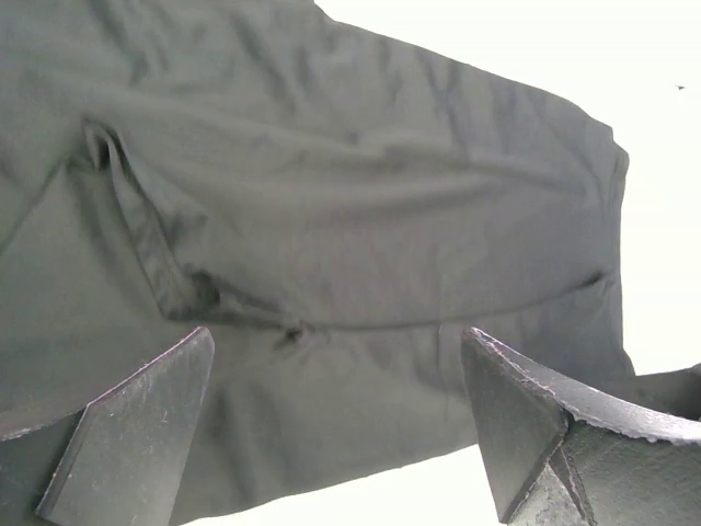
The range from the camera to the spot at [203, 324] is 249mm.
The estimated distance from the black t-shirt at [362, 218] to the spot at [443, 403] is 160mm.
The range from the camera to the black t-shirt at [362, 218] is 309mm.
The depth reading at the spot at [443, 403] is 339mm.
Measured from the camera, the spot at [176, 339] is 241mm away.
